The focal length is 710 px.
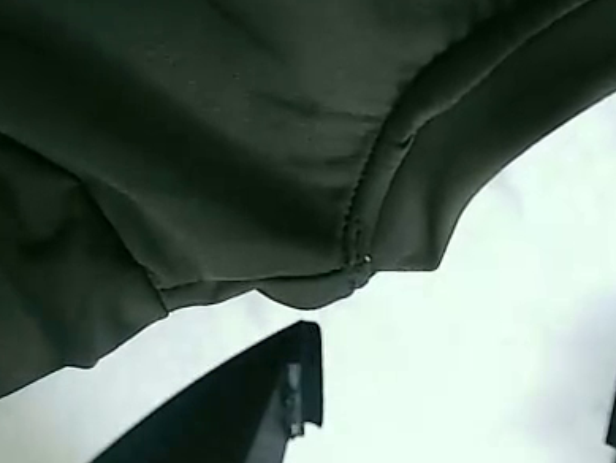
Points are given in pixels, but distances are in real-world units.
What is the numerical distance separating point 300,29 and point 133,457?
3.75 inches

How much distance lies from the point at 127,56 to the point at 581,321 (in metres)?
0.13

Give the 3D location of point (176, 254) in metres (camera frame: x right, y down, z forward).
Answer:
(-0.032, 0.006, 0.176)

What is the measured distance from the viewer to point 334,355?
189 mm

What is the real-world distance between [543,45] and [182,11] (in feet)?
0.25

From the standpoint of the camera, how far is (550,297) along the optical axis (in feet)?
0.58

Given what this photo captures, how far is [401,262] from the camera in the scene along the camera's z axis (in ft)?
0.57

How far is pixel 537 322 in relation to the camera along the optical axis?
179 millimetres

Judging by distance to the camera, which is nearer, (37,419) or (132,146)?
(132,146)

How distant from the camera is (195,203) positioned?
0.17 meters

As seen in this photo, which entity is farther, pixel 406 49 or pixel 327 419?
pixel 327 419

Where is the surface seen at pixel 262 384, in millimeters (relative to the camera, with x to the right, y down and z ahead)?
(-7, 24, 115)

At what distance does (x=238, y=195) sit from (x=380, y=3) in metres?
0.05

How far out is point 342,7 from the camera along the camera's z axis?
0.493 feet

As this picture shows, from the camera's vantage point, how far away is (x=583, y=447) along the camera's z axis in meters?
0.19

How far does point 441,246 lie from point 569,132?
0.04m

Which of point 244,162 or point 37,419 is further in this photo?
point 37,419

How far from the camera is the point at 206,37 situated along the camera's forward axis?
0.521 ft

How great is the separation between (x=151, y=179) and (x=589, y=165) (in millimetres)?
101

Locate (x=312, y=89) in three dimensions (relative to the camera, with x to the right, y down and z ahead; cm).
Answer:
(0.1, -3.1, 16.0)

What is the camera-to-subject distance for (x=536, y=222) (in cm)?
16.8
